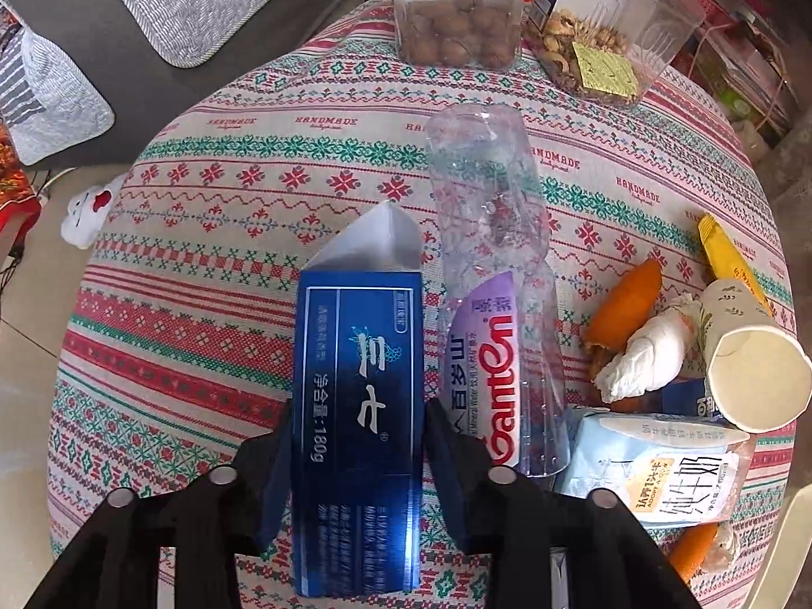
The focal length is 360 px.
**Question:** If the image were mirrored left to right before planning, on which side, left or right, would the white plush toy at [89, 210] appear?
**Answer:** right

**Question:** To put the white plush toy at the image centre by turning the camera, should the camera turn left or right?
**Answer:** left

